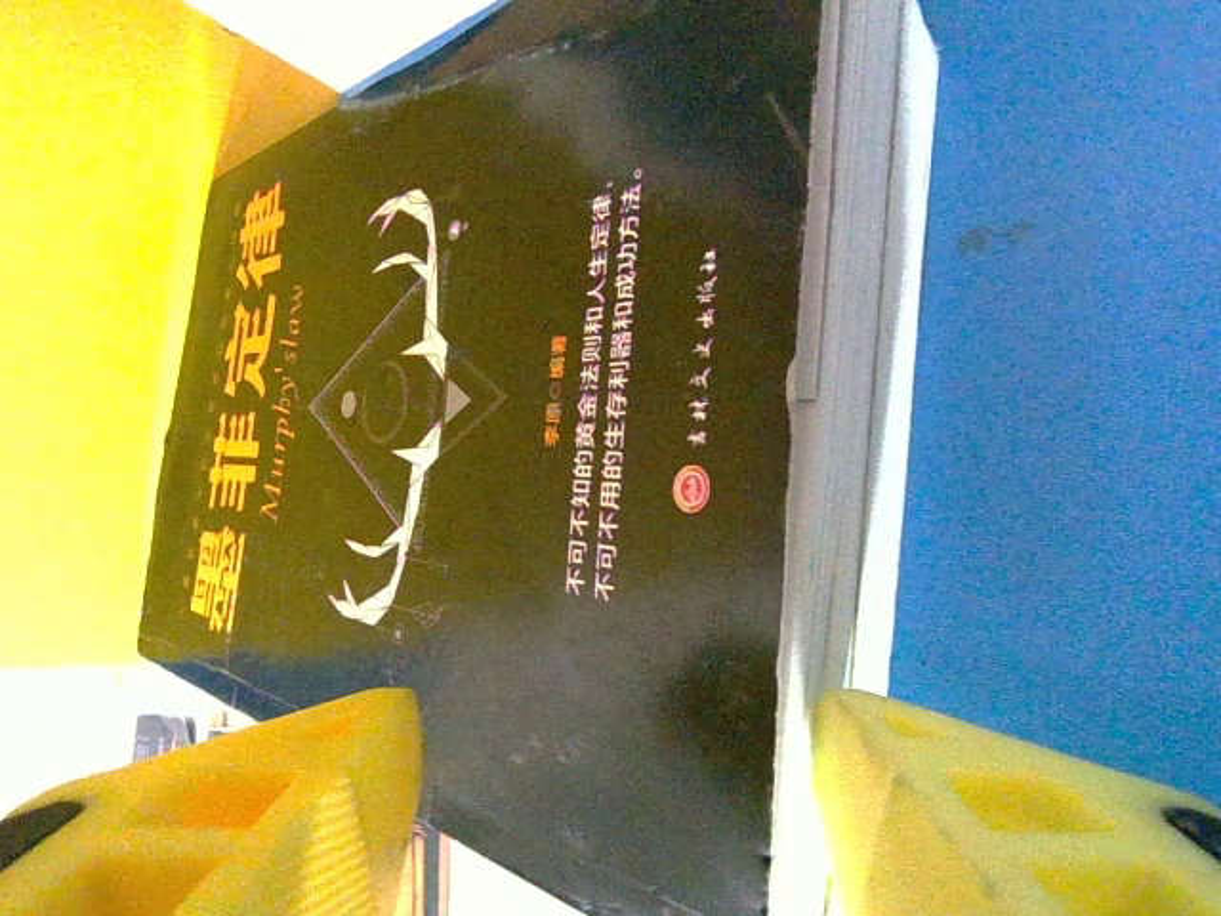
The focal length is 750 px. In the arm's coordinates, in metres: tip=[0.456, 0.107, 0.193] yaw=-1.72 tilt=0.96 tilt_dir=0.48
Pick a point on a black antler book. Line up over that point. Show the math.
Black antler book: pixel (496, 439)
Where the gripper would land: (642, 723)
Offset right in the picture ~ -0.029 m
Offset up in the picture ~ 0.043 m
Picture right, in the arm's axes = (cos(yaw), sin(yaw)) = (cos(-1.72), sin(-1.72)) = (-0.149, -0.989)
Picture up, in the arm's axes = (-sin(yaw), cos(yaw)) = (0.989, -0.149)
Move = offset right * picture right + offset up * picture up = -0.029 * (-0.149, -0.989) + 0.043 * (0.989, -0.149) = (0.047, 0.022) m
Goal = tip + move = (0.456, 0.107) + (0.047, 0.022) = (0.503, 0.129) m
Distance to move = sqrt(0.047**2 + 0.022**2) = 0.052 m
Already lined up (within 0.02 m)? 0.052 >= 0.02, so no
